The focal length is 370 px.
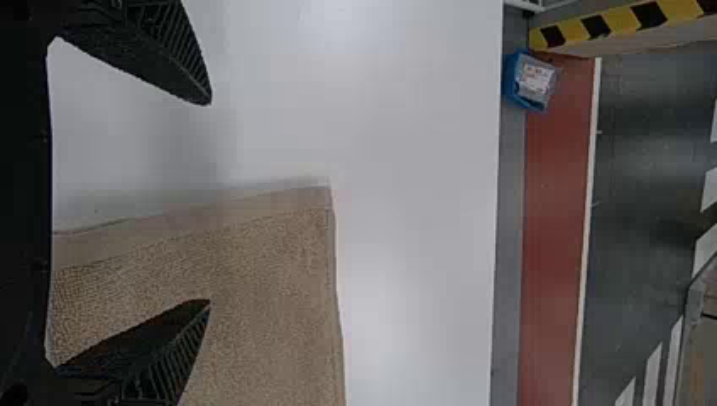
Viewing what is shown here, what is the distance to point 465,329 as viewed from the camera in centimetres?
41.1

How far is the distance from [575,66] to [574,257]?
1298mm

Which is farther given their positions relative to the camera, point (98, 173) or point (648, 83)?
point (648, 83)

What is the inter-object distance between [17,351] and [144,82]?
14.9cm

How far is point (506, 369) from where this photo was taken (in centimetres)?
221.2

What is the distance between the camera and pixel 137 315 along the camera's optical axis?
20.4cm

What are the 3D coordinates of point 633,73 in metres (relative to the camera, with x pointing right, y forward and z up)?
(2.203, 2.908, 1.027)

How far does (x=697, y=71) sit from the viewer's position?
4.15 metres

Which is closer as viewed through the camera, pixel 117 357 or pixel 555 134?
pixel 117 357

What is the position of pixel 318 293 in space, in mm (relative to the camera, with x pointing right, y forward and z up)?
(-30, 277, -70)

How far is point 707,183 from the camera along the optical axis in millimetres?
5209

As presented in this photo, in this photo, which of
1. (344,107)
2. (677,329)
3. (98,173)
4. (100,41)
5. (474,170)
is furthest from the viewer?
(677,329)

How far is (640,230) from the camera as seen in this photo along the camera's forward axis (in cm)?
356.9

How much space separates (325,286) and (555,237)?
2471 mm

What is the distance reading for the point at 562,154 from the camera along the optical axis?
7.437ft

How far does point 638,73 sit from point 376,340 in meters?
3.69

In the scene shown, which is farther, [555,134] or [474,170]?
[555,134]

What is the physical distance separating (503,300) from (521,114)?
104.7 cm

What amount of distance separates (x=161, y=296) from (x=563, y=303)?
292.4 centimetres

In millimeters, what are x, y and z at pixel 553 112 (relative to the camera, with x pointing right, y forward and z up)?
(1140, 2128, 520)

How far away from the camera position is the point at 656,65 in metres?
3.28

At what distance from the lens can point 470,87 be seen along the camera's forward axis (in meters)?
0.36

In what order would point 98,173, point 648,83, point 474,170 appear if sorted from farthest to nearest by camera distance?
point 648,83 > point 474,170 > point 98,173
